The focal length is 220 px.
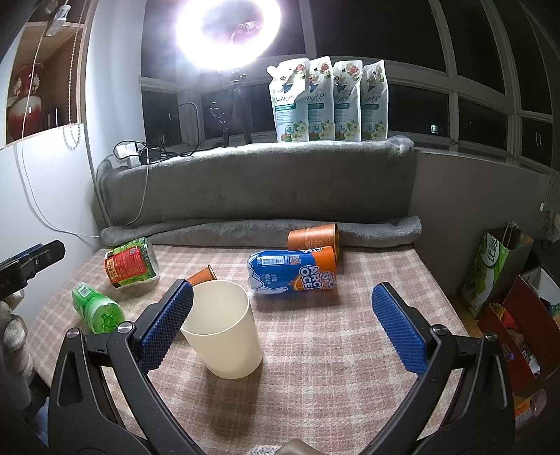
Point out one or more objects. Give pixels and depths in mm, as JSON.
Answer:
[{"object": "cream cup", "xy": [224, 336], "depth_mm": 158}]

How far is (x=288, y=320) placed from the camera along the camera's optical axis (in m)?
0.273

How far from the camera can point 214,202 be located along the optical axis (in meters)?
0.473

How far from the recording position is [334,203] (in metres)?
0.439

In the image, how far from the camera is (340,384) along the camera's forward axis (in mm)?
175

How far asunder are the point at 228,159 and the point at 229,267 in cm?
22.0

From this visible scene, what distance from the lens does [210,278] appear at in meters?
0.265

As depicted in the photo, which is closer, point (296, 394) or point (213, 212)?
point (296, 394)

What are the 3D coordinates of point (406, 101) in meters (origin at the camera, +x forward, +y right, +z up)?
(0.949, 0.724, 0.691)

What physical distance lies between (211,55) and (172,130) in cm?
76.5

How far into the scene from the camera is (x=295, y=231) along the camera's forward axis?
0.391 metres

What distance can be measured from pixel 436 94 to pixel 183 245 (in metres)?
1.491

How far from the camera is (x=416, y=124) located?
100.2 cm

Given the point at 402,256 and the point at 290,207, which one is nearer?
the point at 402,256

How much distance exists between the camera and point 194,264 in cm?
41.0

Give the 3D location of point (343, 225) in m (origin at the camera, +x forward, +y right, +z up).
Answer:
(0.410, 0.122, -0.008)

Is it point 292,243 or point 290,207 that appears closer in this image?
point 292,243

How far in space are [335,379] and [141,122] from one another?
3.296 feet
